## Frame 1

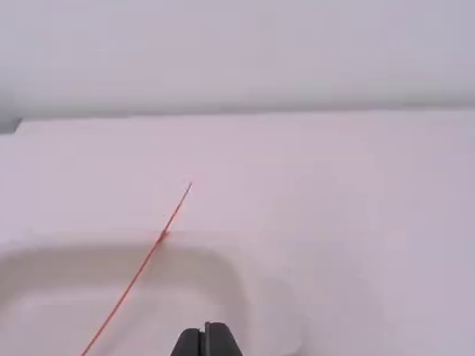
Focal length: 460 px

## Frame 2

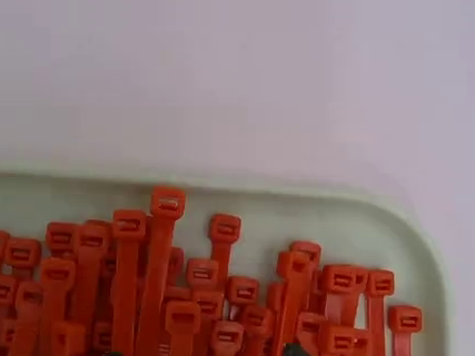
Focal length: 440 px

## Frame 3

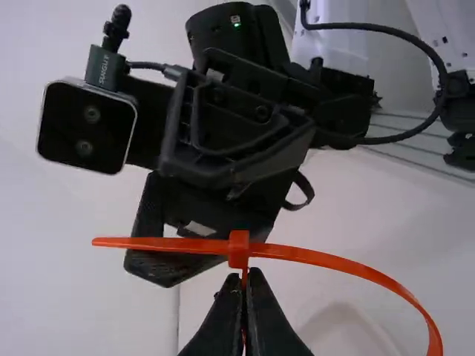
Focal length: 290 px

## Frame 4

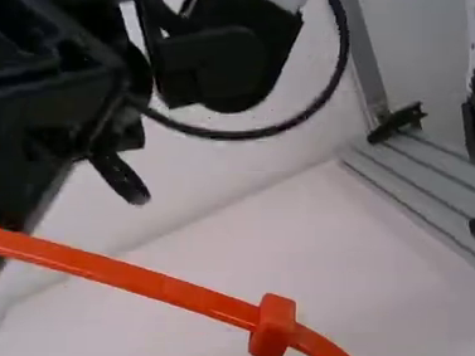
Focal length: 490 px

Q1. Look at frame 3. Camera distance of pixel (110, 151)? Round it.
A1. around 16cm

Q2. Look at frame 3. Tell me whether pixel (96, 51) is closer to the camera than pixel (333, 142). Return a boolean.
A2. true

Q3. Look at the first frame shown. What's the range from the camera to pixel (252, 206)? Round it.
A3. around 41cm

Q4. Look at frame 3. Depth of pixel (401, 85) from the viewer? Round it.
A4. around 76cm

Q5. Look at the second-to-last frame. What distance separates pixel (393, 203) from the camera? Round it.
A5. around 56cm

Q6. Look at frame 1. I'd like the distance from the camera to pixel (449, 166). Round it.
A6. around 48cm

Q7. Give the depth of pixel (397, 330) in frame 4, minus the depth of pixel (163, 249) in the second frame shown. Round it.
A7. 34cm

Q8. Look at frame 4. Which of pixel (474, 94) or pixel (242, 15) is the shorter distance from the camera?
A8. pixel (242, 15)

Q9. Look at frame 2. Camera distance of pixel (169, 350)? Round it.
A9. around 12cm

